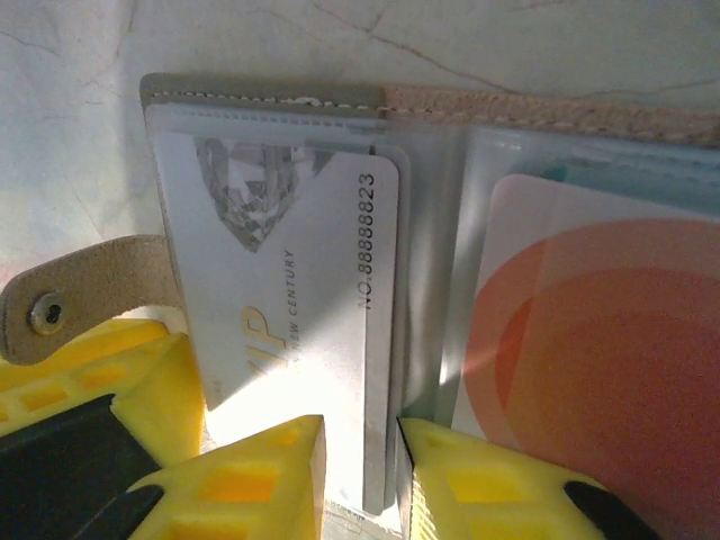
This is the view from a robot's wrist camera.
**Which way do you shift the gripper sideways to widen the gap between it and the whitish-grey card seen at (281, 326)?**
right

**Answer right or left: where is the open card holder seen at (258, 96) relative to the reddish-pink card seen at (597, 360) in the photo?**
left

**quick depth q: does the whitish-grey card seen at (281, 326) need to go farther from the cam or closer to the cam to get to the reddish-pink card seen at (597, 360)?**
closer

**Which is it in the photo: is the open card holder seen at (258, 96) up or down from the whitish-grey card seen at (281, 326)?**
up

